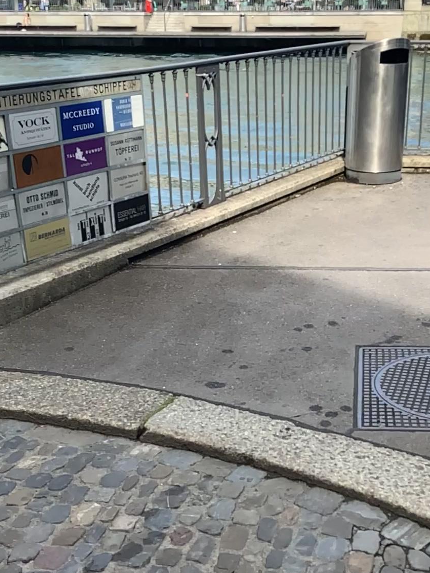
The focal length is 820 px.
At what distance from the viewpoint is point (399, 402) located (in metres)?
3.28

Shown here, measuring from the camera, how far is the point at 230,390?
349 centimetres

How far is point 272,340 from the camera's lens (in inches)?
155

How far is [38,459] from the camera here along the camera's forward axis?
3126 mm

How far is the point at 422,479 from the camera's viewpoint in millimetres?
2750

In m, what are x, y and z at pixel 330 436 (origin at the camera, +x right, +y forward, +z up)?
(0.44, 3.07, -0.57)

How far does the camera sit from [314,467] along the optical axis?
290 cm

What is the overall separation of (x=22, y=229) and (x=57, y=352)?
97 cm

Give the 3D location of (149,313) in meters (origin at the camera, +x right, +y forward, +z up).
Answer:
(-0.34, 4.31, -0.14)

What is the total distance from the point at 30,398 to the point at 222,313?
3.73ft

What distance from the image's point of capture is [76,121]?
4795 millimetres

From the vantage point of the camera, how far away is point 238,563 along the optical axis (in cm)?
243

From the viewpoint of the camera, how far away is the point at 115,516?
2707 mm

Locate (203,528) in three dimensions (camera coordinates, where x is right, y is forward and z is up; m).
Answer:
(-0.04, 2.61, -0.78)
